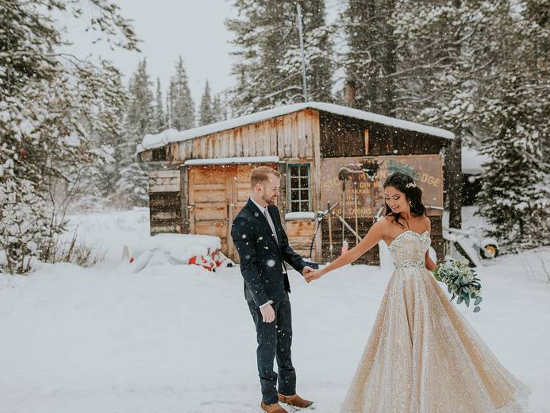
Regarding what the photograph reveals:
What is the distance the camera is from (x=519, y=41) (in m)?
10.6

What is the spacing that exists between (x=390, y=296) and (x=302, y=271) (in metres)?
0.85

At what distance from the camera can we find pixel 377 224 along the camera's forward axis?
3.08 meters

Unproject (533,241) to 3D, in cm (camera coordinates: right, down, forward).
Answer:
(742, 99, 1124)

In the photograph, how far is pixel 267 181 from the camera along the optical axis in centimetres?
333

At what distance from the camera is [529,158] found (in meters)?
11.6

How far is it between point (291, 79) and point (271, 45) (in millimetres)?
1828

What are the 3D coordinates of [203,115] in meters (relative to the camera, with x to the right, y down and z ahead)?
(-8.33, -10.62, 46.95)

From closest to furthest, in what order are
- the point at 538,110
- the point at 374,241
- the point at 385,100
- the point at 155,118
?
1. the point at 374,241
2. the point at 538,110
3. the point at 385,100
4. the point at 155,118

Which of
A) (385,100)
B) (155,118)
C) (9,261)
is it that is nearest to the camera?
(9,261)

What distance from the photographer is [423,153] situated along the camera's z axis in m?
10.7

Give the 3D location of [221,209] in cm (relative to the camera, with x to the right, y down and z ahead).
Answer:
(-150, 8, 1116)

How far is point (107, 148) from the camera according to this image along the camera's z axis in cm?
1066

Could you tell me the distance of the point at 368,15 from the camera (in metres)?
16.2

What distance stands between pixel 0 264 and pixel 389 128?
971 cm

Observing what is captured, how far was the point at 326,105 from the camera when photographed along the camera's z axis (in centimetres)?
1069

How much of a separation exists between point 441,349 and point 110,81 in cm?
1003

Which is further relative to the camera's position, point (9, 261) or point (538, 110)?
point (538, 110)

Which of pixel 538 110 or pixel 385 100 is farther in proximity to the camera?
pixel 385 100

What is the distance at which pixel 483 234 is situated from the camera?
40.6 ft

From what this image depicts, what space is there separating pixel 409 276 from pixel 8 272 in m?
8.50

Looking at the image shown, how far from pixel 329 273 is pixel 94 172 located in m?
8.66

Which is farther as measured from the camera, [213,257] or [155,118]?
[155,118]
